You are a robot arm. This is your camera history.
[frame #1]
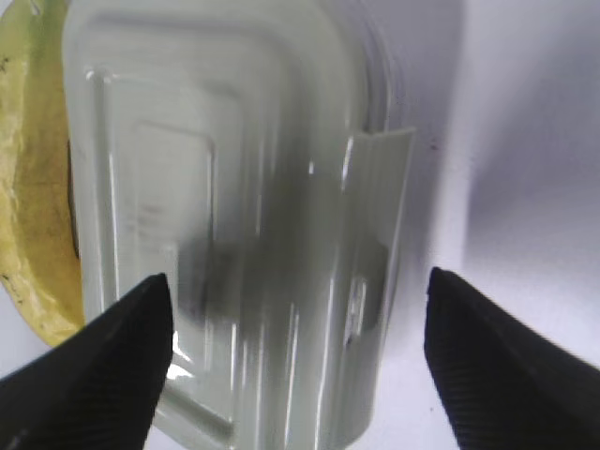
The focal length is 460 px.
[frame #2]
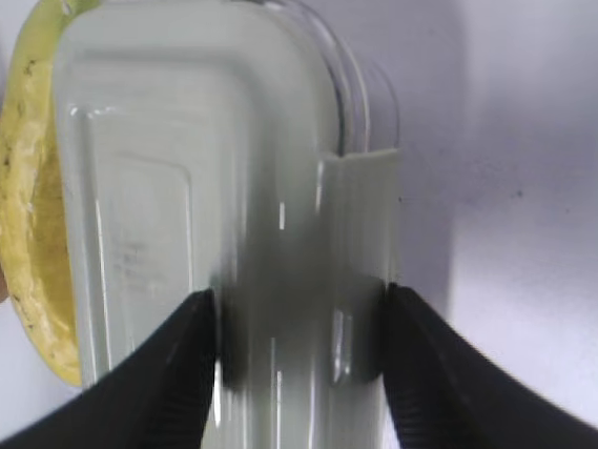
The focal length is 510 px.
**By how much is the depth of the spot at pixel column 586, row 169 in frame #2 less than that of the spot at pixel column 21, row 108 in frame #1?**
3.3 inches

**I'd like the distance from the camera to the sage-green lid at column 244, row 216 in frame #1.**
~4.3 inches

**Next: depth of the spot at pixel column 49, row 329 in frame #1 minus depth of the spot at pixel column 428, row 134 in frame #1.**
~4.0 inches

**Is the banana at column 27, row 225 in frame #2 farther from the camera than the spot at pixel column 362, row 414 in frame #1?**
Yes

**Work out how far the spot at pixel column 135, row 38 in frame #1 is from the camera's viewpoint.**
~4.5 inches

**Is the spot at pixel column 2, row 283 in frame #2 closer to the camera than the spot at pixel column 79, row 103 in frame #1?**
No

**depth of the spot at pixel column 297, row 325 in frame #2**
~4.0 inches

